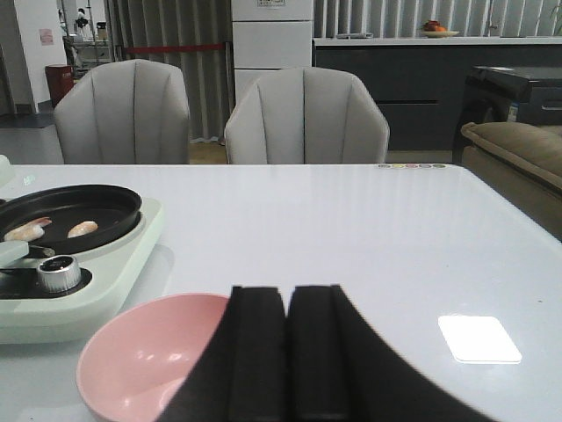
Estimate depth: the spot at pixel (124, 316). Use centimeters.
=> 34.9
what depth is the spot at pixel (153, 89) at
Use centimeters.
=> 158.8
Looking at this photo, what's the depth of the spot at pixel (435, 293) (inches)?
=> 18.7
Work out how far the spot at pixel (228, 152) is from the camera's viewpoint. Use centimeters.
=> 126.2
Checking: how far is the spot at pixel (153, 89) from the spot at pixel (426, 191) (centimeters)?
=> 115.7
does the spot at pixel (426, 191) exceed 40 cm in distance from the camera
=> Yep
